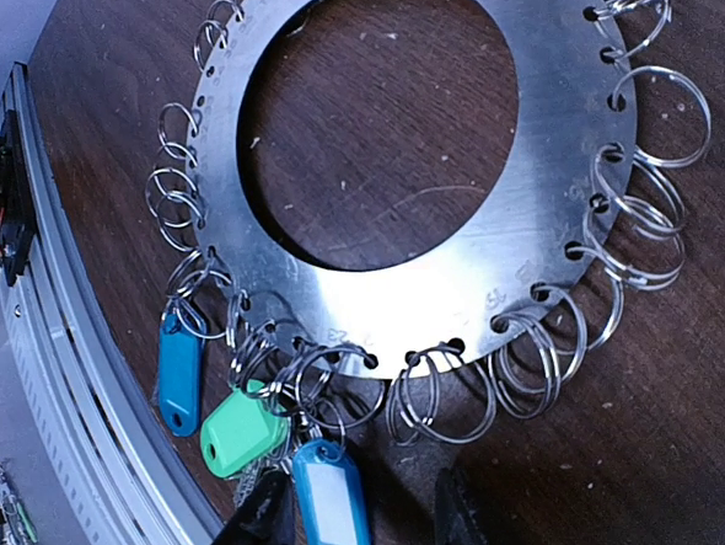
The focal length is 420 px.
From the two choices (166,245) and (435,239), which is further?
(166,245)

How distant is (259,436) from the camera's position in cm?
11.7

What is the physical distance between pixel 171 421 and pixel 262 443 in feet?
0.171

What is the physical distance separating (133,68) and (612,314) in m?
0.227

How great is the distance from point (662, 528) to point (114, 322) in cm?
21.6

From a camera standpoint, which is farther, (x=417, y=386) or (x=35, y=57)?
(x=35, y=57)

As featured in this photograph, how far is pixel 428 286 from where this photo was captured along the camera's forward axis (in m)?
0.097

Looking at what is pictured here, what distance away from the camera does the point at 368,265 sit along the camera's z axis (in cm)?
10.8

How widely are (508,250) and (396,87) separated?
2.09 inches

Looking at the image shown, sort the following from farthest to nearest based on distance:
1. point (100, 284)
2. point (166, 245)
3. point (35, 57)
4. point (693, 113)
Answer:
point (35, 57) > point (100, 284) > point (166, 245) > point (693, 113)

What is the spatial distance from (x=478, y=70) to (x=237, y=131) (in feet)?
0.250

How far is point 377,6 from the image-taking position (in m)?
0.108

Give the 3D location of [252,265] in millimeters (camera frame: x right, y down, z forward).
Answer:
(-33, -2, 122)

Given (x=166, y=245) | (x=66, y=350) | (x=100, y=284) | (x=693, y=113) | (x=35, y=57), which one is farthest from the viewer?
(x=35, y=57)

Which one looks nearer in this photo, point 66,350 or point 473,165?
point 473,165

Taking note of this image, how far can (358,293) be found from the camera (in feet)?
0.347

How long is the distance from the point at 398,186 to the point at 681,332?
0.077m

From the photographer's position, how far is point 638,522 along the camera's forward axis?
0.236 feet

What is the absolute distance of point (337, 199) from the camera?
0.371 feet

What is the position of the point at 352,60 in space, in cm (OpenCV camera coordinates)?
(-0.3, -6.2, 11.2)

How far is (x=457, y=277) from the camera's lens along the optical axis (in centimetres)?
9.4

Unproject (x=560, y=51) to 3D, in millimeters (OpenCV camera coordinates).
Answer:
(45, -50, 78)

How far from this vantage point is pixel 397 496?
102 mm
